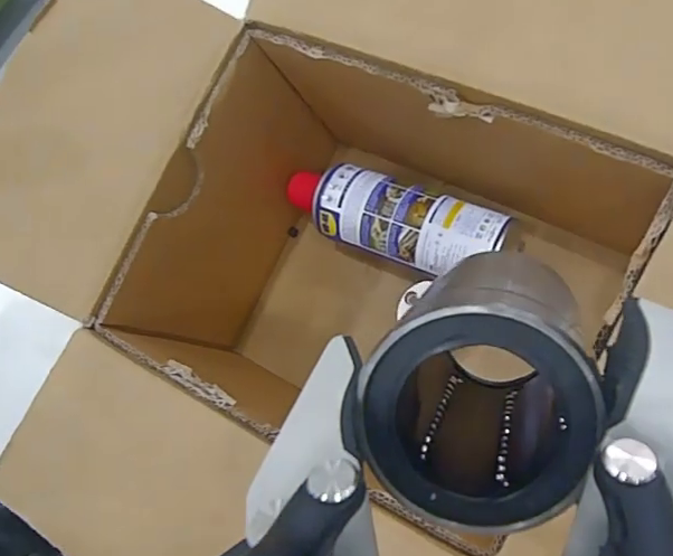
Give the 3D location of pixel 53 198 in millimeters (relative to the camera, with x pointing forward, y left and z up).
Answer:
(399, 184, 50)

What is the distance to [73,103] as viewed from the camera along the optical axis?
0.401 metres

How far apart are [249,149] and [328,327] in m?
0.159

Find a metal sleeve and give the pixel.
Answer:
(510, 292)

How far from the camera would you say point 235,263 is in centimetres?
48.1

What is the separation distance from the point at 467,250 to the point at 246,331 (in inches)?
9.21

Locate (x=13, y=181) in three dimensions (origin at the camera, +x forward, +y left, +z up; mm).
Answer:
(402, 209, 61)

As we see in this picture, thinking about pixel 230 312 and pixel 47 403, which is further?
pixel 230 312

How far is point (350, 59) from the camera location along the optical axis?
363 millimetres

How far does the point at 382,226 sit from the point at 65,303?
221 mm

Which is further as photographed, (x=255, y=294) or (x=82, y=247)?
(x=255, y=294)

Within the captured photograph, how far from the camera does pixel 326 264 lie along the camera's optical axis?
50.6 centimetres

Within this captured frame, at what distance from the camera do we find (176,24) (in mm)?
399

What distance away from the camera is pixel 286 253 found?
526mm

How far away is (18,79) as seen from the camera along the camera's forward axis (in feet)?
1.328

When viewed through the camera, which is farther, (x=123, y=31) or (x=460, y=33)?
(x=123, y=31)

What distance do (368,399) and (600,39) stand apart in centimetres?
27.0

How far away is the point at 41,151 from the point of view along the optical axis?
0.401m
